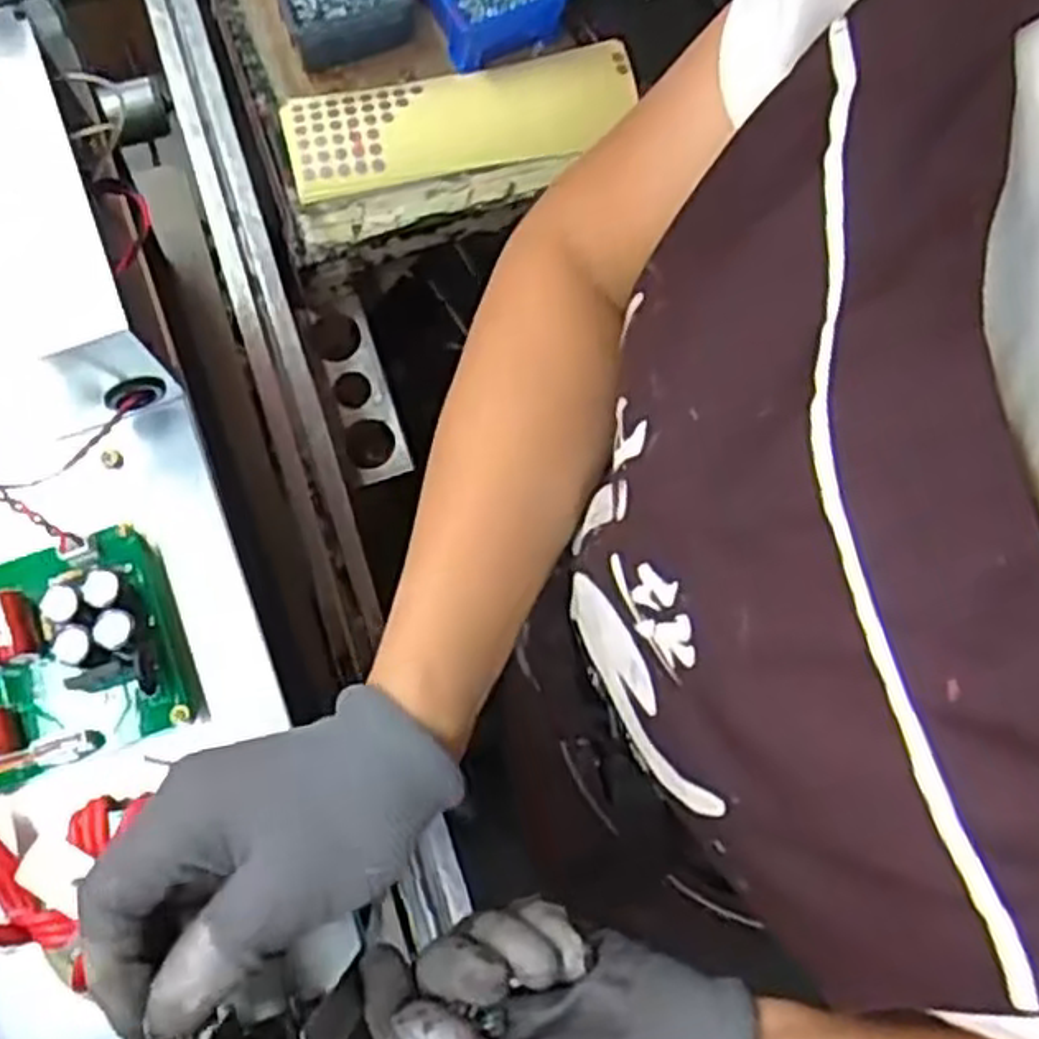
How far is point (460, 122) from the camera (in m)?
0.755
